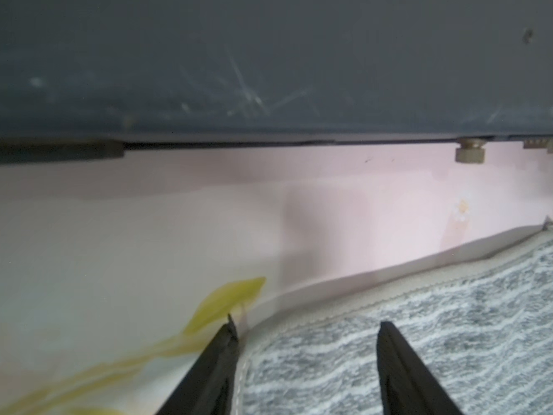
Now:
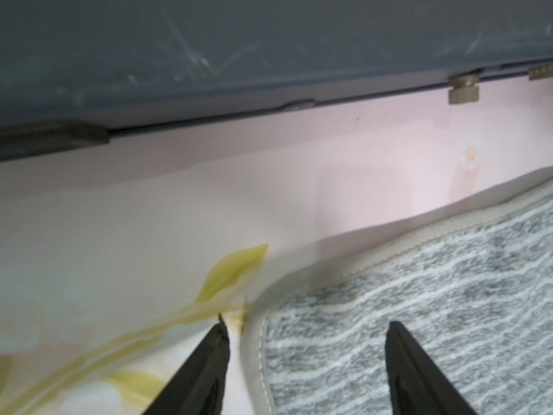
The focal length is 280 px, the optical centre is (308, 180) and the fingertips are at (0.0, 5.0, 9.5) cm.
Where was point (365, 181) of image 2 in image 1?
[366, 223]
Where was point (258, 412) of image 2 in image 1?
out of view
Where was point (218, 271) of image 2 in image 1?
[211, 301]
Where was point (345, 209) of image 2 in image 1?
[344, 249]
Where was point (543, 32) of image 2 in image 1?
[547, 113]
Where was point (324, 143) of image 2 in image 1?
[332, 181]
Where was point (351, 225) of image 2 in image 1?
[346, 268]
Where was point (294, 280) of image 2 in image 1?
[282, 320]
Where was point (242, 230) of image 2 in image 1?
[240, 261]
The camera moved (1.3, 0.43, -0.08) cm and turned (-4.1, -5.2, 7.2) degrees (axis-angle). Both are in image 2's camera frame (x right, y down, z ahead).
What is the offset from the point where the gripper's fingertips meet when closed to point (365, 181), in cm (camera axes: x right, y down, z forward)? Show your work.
In image 1: (366, 223)
Lens distortion: small
With the camera's turn undone = (366, 223) rotated by (4.1, 5.2, -7.2) degrees = (396, 194)
Shift in x = 396 - 365 = 31 px
Pixels from centre = 396 - 308 = 88 px
Depth = (focal length * move right - pixels from centre * move ahead) / shift = (280 * 1.3 - 88 * (-0.08)) / 31 = (364 - (-7.04)) / 31 = 371.04 / 31 = 12.0 cm
Right of the camera = (x - centre x) * depth / focal length = (365 - 308) * 12.0 / 280 = 2.4 cm
Down from the camera = (y - centre y) * depth / focal length = (181 - 180) * 12.0 / 280 = 0.0 cm
From the fingertips = (right, down, depth) - fingertips = (2.4, 0.0, 12.0) - (0.0, 5.0, 9.5) = (2.4, -5.0, 2.5) cm
Would closing now pinch that exact spot? no
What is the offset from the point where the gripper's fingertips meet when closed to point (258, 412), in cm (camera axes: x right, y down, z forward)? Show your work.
In image 1: out of view, so can't triangulate
Estimated depth ~ 11.3 cm
Right of the camera ~ -2.0 cm
Down from the camera ~ 8.8 cm
From the fingertips = (right, down, depth) - fingertips = (-2.0, 8.8, 11.3) - (0.0, 5.0, 9.5) = (-2.0, 3.8, 1.8) cm
Would closing now pinch that exact spot? no
